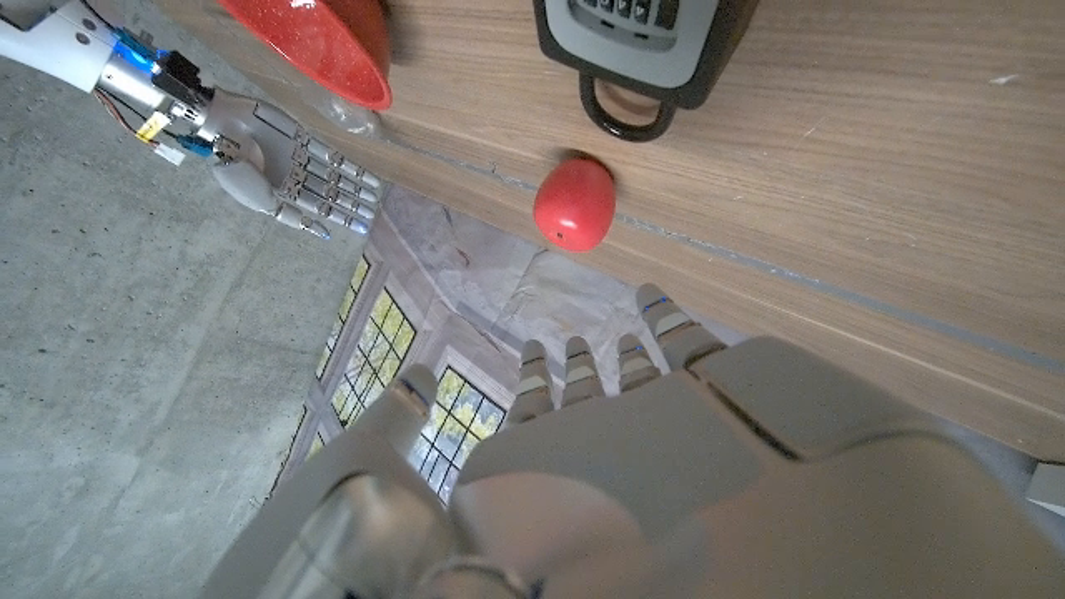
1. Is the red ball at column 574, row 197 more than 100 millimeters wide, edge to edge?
no
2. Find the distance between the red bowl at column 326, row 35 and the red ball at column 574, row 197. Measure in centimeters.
25.1 centimeters
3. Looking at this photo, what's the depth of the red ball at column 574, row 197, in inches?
13.0 inches
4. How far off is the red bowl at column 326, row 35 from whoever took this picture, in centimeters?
32.2 centimeters
